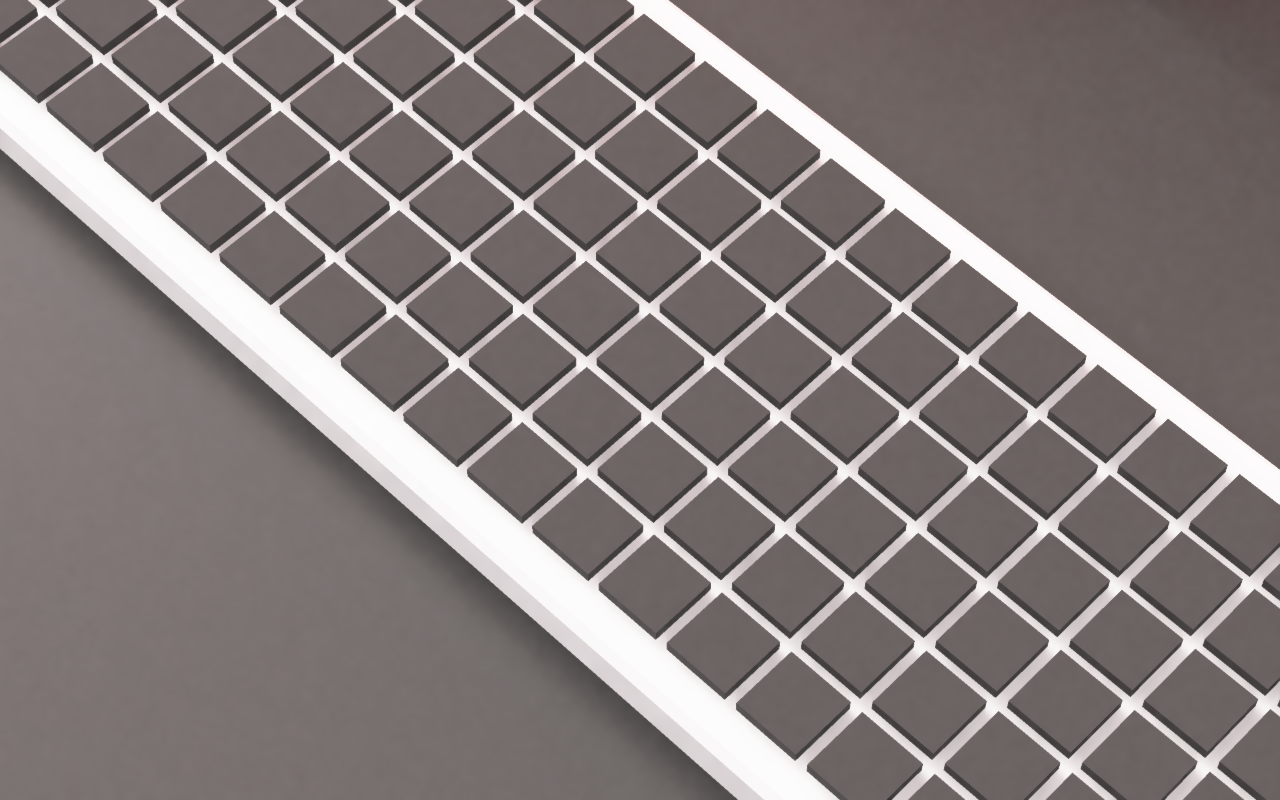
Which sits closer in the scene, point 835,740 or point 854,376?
point 835,740

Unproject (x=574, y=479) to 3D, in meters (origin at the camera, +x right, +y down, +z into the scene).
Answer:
(-0.014, 0.016, 0.659)

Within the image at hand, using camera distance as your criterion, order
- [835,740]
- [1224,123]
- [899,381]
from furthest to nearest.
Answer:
[1224,123] > [899,381] > [835,740]

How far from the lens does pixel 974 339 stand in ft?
2.215

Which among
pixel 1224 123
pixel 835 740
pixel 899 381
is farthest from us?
pixel 1224 123

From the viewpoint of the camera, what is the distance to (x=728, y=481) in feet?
2.164

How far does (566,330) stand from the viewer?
67.5 cm

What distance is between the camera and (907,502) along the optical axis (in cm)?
65.4

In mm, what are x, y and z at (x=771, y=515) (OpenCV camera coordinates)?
(27, 24, 656)

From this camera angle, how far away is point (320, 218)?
2.261ft

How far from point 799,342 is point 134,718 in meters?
0.158

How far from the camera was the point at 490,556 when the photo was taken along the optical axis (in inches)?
25.65

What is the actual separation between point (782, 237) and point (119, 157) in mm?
145

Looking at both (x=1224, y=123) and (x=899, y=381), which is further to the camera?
(x=1224, y=123)

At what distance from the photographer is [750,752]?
627mm

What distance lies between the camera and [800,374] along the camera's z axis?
670mm

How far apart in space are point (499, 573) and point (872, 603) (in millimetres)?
76

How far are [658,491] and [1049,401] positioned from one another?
0.086 m

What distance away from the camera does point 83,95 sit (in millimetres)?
706

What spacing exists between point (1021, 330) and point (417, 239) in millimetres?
130

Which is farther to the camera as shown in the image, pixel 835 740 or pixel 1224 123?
pixel 1224 123

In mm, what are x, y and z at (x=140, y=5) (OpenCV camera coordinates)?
(-112, -89, 719)

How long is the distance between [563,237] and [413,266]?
0.034 meters
